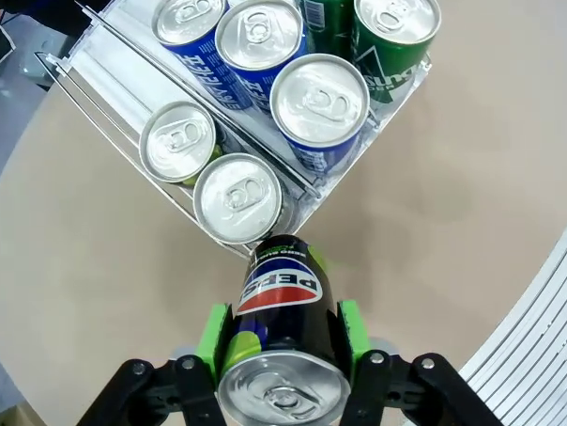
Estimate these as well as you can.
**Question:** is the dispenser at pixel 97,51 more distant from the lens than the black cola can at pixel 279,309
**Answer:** yep

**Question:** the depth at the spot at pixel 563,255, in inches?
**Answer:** 15.4

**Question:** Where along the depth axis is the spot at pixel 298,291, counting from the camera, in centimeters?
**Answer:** 13.7

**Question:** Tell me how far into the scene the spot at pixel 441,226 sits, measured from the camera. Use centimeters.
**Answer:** 29.4

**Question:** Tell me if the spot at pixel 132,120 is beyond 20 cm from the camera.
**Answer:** yep

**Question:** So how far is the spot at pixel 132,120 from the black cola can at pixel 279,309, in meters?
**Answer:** 0.298

